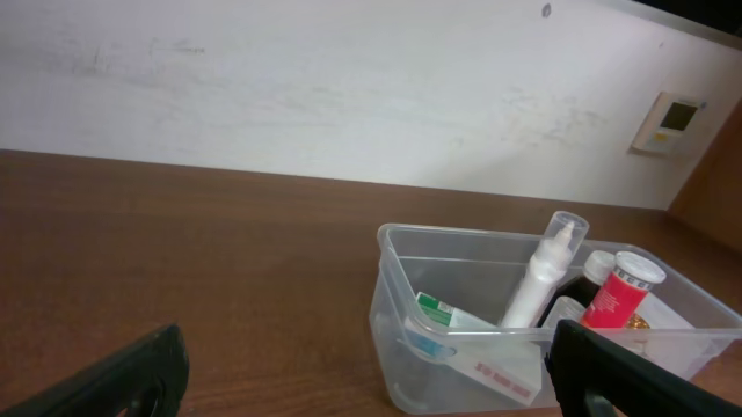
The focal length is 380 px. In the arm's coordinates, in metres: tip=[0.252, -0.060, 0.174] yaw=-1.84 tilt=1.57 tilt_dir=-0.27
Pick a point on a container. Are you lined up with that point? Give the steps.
Container: pixel (459, 265)
Spot straight below the gripper: below the image
Offset right in the image ≈ 0.116 m
Offset up in the image ≈ 0.242 m
Image right, in the arm's axes = (cos(yaw), sin(yaw)) = (cos(-1.84), sin(-1.84)) = (-0.266, -0.964)
Image up, in the arm's axes = (-sin(yaw), cos(yaw)) = (0.964, -0.266)
Move = offset right × image right + offset up × image up = 0.116 × (-0.266, -0.964) + 0.242 × (0.964, -0.266) = (0.202, -0.176) m
Goal = tip + move = (0.252, -0.060) + (0.202, -0.176) = (0.454, -0.236) m
Length of the move = √(0.202² + (-0.176)²) = 0.268 m
Lined up (within 0.02 m)? 0.268 ≥ 0.02, so no
